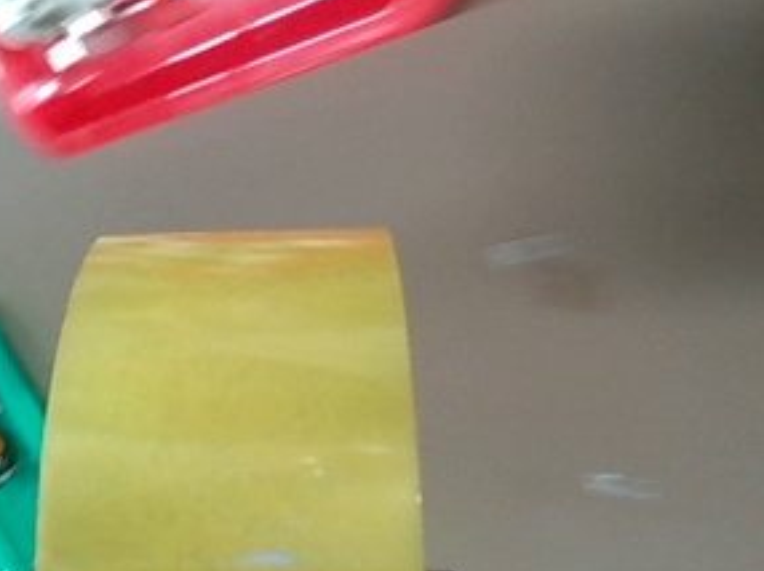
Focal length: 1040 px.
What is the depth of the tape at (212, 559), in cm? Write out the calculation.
Actual span ≈ 5.6 cm
Endpoints: (37, 562), (422, 556)
Apparent span = sqrt((422 - 37)^2 + (562 - 556)^2) = 385 px
Distance = focal length * actual span / apparent span = 1040 * 5.6 / 385 = 15.1 cm
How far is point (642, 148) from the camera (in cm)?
40.5
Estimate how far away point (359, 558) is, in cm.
15.1
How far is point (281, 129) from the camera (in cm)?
52.2
